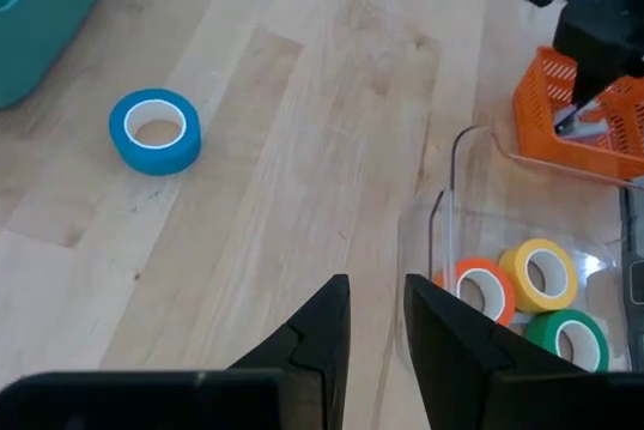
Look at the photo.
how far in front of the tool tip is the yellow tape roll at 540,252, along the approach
Depth-wise, along the approach, the yellow tape roll at 540,252 lies in front of the fingers by 20.7 centimeters.
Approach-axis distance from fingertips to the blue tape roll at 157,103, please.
The approach-axis offset between the TCP and the blue tape roll at 157,103 is 20.9 centimeters.
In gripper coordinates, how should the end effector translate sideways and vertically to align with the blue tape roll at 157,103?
Aligning the claw with the blue tape roll at 157,103 in gripper coordinates takes 15.0 centimeters left and 3.8 centimeters up.
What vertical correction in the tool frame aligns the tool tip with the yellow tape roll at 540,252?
The up/down move of the end effector in its own frame that lines it up with the yellow tape roll at 540,252 is 8.4 centimeters down.
